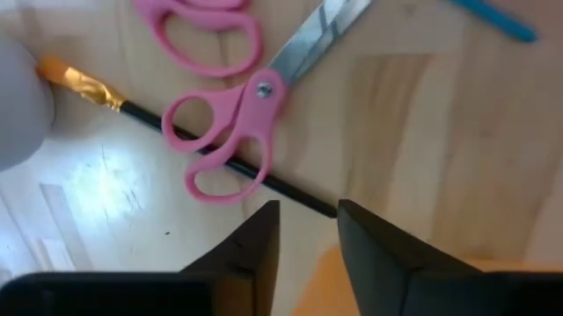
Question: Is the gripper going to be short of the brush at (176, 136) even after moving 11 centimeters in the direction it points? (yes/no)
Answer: no

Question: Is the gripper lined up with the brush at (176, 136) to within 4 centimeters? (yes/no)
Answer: no

